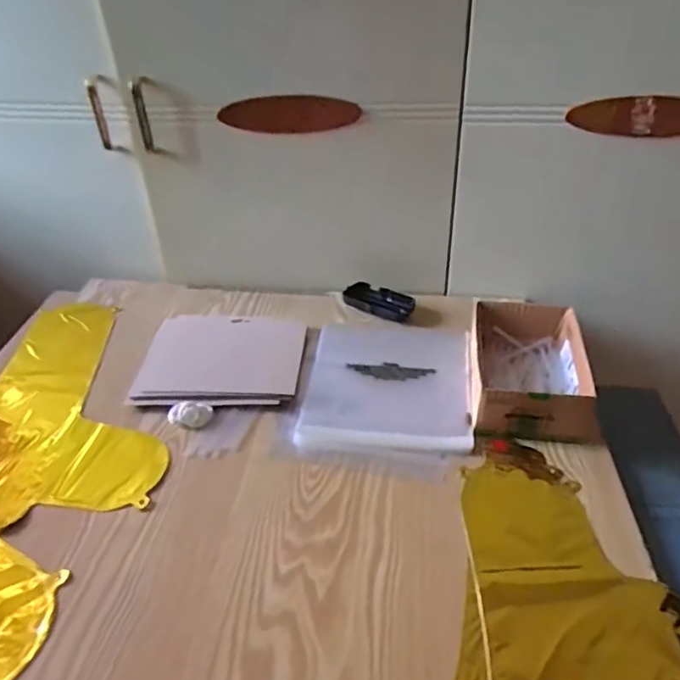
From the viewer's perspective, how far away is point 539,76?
754mm

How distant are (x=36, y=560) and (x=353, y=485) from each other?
32.2cm

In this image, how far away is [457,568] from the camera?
0.518m

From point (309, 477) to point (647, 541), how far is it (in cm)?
34.1

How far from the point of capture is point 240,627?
1.581ft

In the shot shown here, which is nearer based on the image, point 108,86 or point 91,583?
point 91,583

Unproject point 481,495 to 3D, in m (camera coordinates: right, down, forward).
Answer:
(0.145, 0.160, 0.580)

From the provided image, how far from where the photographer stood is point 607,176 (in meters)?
0.807

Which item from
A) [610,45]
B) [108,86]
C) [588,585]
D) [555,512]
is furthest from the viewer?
[108,86]

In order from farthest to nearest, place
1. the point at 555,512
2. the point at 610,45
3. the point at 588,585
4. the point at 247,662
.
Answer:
the point at 610,45
the point at 555,512
the point at 588,585
the point at 247,662

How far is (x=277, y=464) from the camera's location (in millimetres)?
633

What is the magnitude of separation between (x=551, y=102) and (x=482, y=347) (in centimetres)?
34.7

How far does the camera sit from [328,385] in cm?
71.7

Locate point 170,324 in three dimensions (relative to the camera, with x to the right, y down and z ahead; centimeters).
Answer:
(-25.5, -2.3, 84.8)

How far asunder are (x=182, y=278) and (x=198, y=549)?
546mm

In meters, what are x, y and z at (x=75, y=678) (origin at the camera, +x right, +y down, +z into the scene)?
(-0.215, 0.276, 0.458)

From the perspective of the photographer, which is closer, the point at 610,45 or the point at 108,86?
the point at 610,45

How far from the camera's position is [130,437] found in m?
0.668

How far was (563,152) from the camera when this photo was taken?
0.805 m

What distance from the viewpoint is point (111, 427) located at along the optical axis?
68.9 cm

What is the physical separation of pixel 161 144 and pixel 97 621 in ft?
2.134

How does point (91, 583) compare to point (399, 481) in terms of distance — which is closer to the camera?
point (91, 583)

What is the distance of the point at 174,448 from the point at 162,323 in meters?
0.264
